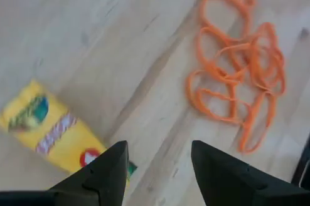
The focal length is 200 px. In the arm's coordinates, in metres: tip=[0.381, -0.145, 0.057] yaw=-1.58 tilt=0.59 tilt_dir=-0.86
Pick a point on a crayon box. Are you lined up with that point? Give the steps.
Crayon box: pixel (52, 133)
Spot straight below the gripper: (119, 137)
Error right in the image ≈ -0.051 m
Error up in the image ≈ 0.007 m
Image right, in the arm's axes = (cos(yaw), sin(yaw)) = (cos(-1.58), sin(-1.58)) = (-0.009, -1.000)
Image up, in the arm's axes = (-sin(yaw), cos(yaw)) = (1.000, -0.009)
Move = error right × image right + error up × image up = -0.051 × (-0.009, -1.000) + 0.007 × (1.000, -0.009) = (0.007, 0.051) m
New position = tip + move = (0.381, -0.145) + (0.007, 0.051) = (0.388, -0.094) m
Distance to move = √(0.007² + 0.051²) = 0.051 m
Lined up (within 0.02 m)? 0.051 ≥ 0.02, so no
